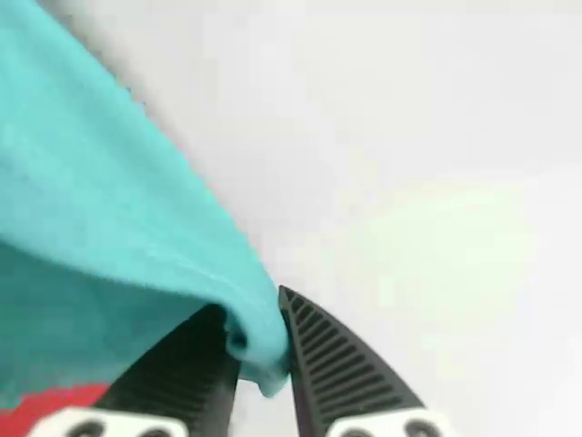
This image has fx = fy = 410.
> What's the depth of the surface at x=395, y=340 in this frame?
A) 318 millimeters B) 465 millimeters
B
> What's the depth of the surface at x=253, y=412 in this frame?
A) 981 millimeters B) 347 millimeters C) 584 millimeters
C
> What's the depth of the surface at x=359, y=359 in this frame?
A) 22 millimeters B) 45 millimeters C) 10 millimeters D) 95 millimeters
D
